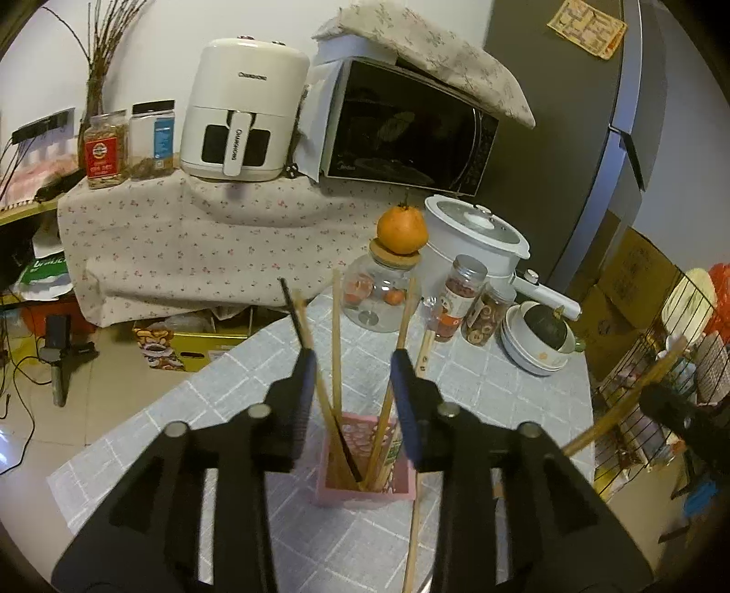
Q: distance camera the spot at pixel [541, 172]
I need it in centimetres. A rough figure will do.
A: It's 65 cm away.
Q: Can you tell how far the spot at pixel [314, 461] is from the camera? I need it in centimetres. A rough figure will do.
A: It's 26 cm away.
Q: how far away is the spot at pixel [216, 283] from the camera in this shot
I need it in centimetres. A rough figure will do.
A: 54 cm or so.
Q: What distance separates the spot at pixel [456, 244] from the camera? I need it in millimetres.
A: The spot at pixel [456, 244] sits about 457 mm away.
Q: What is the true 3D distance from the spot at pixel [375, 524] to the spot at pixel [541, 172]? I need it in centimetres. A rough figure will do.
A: Around 92 cm.
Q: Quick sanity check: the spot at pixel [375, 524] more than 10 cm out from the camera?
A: yes
